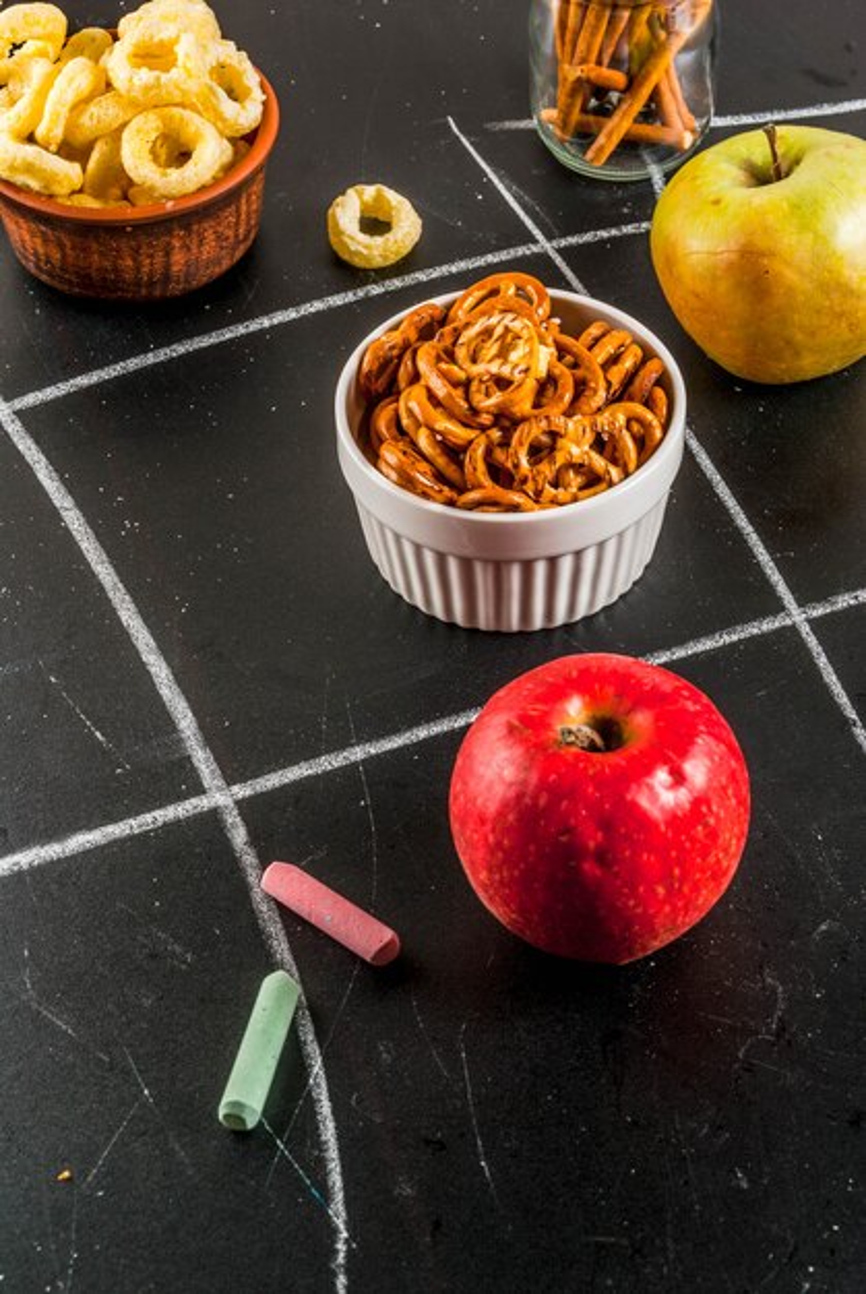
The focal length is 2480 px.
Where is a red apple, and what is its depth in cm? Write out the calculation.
Location: (598, 807)
Edge pixels: (598, 654), (598, 960)
Size in the image = 960 - 654 = 306 px
Physical size ≈ 7.5 cm
Depth = focal length * physical size / size in the image = 2480 * 7.5 / 306 = 60.8 cm
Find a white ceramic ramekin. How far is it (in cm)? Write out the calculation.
Location: (515, 544)
Edge pixels: (370, 544), (668, 486)
Size in the image = sqrt((668 - 370)^2 + (544 - 486)^2) = 304 px
Physical size ≈ 8.4 cm
Depth = focal length * physical size / size in the image = 2480 * 8.4 / 304 = 68.5 cm
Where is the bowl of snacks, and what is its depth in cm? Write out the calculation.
Location: (509, 451)
Edge pixels: (488, 629), (534, 278)
Size in the image = sqrt((534 - 488)^2 + (629 - 278)^2) = 354 px
Physical size ≈ 9.8 cm
Depth = focal length * physical size / size in the image = 2480 * 9.8 / 354 = 68.7 cm
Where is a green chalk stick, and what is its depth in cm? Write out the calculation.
Location: (259, 1053)
Edge pixels: (234, 1131), (284, 972)
Size in the image = sqrt((284 - 234)^2 + (1131 - 972)^2) = 167 px
Physical size ≈ 4.1 cm
Depth = focal length * physical size / size in the image = 2480 * 4.1 / 167 = 60.9 cm
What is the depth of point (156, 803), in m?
0.67
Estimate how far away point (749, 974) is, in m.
0.63
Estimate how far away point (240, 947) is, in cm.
64.1
